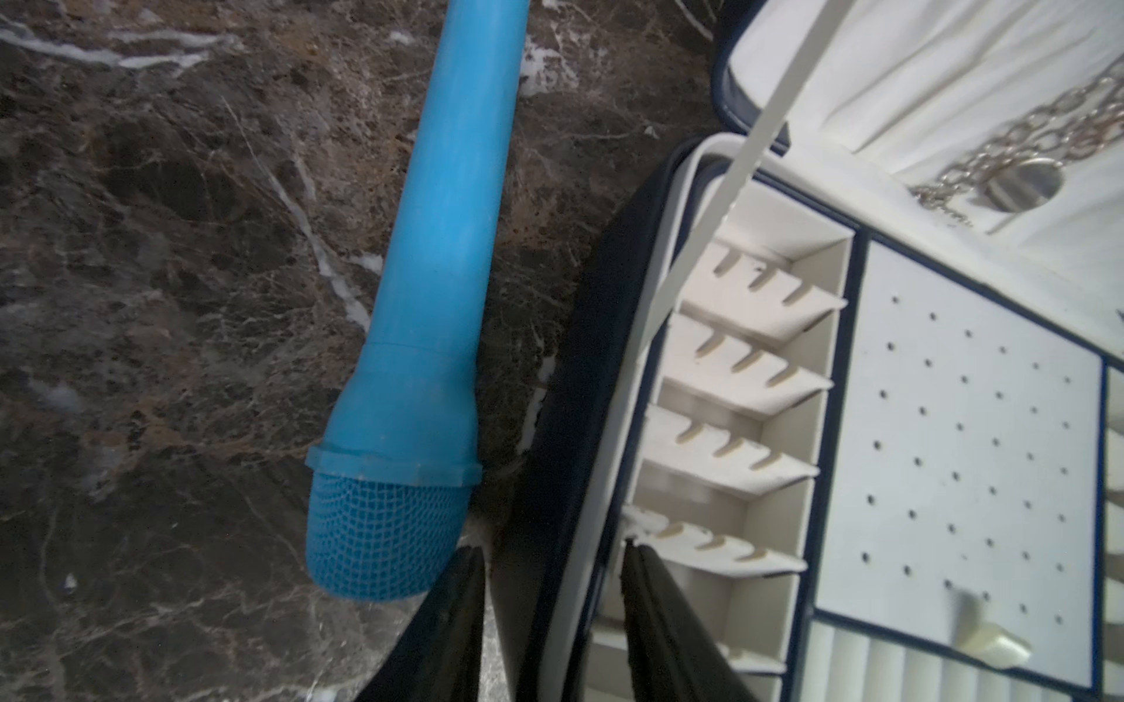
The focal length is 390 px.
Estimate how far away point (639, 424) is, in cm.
9.4
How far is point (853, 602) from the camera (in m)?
0.102
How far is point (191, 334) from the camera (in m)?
0.133
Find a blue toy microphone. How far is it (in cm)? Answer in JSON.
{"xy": [437, 243], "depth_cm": 12.3}
